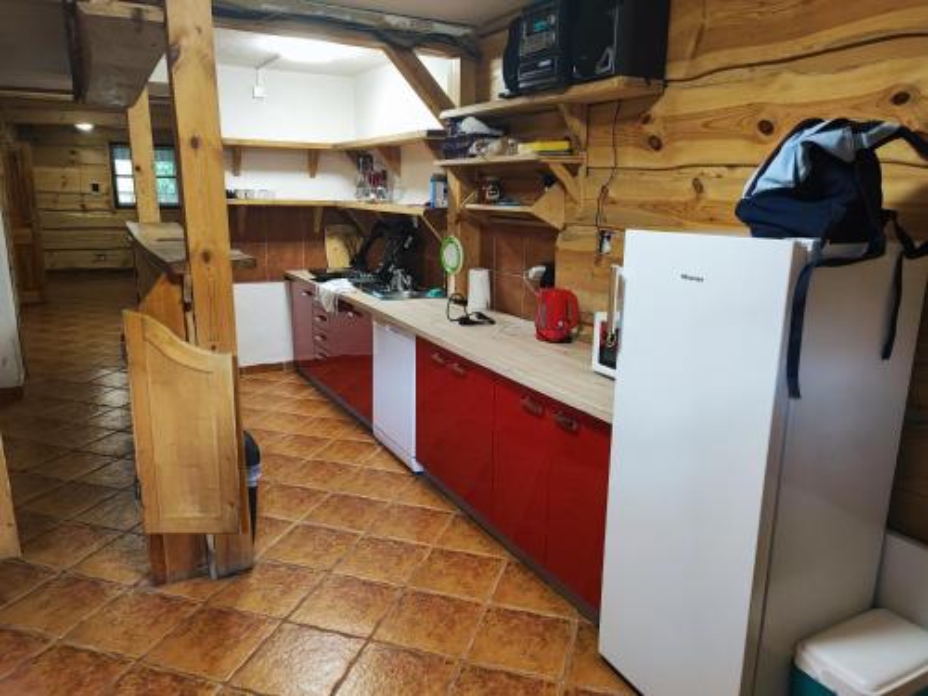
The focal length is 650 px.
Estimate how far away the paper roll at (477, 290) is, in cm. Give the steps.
Edge pixels: (479, 268), (478, 311)
Real size: about 24.5 cm
Apparent size = sqrt((479 - 478)^2 + (311 - 268)^2) = 43 px
Depth = focal length * real size / apparent size = 650 * 24.5 / 43 = 370.3 cm
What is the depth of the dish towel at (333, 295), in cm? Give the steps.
Edge pixels: (316, 289), (354, 289)
Real size: about 25.2 cm
Apparent size = 354 - 316 = 38 px
Depth = focal length * real size / apparent size = 650 * 25.2 / 38 = 431.1 cm
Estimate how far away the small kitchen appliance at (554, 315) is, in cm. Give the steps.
Edge pixels: (556, 287), (556, 343)
Real size: about 25.0 cm
Apparent size = 343 - 287 = 56 px
Depth = focal length * real size / apparent size = 650 * 25.0 / 56 = 290.2 cm
